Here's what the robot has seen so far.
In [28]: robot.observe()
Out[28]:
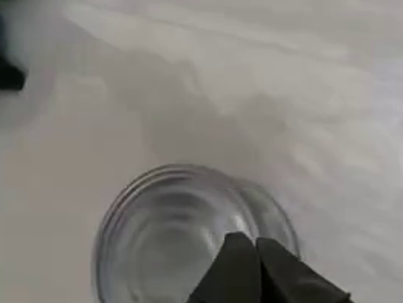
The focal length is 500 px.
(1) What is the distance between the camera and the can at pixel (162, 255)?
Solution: 8.0 inches
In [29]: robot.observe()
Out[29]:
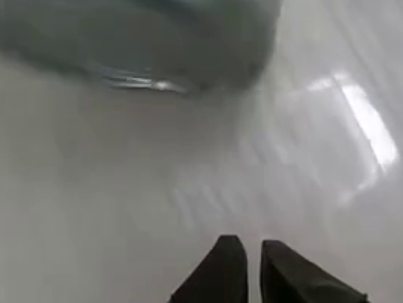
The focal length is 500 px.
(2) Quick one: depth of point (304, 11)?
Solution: 6.0 inches
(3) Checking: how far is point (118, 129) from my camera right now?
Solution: 6.1 inches
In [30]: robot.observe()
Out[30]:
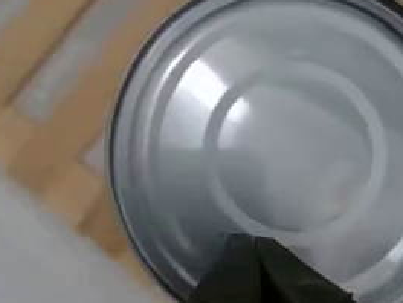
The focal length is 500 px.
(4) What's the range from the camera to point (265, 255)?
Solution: 3.7 inches
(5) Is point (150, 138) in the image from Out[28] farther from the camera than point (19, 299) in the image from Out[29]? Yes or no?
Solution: yes
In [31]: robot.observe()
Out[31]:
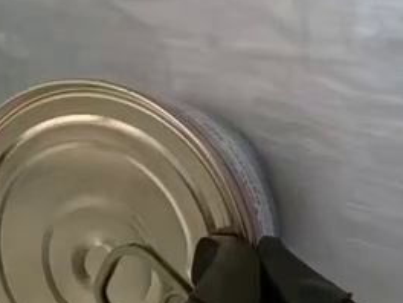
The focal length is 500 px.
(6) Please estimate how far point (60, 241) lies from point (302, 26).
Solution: 3.5 inches
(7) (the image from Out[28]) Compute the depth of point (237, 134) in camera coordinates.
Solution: 9.2 inches
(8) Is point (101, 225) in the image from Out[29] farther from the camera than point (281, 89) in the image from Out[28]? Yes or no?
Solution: no
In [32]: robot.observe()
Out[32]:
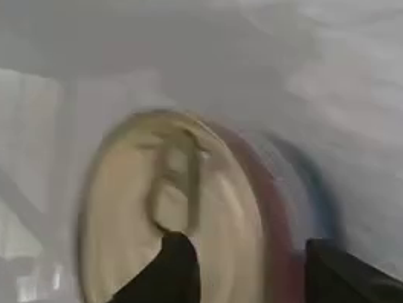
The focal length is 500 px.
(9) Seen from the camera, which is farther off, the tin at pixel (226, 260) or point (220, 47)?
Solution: point (220, 47)
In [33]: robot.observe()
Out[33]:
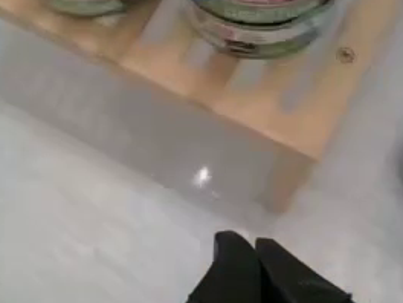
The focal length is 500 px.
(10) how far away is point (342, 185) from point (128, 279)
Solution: 7.5 inches
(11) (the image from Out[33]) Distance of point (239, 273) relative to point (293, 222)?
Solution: 12.6 inches
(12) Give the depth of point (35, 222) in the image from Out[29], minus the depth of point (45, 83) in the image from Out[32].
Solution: -5.8 inches
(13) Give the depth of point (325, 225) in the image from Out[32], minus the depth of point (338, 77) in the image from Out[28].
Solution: -2.2 inches
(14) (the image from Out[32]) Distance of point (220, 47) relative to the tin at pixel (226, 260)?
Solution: 3.8 inches
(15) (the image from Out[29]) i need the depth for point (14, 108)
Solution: 6.3 inches
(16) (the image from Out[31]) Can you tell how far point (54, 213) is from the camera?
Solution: 5.2 inches
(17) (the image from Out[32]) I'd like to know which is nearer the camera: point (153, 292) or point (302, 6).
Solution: point (153, 292)
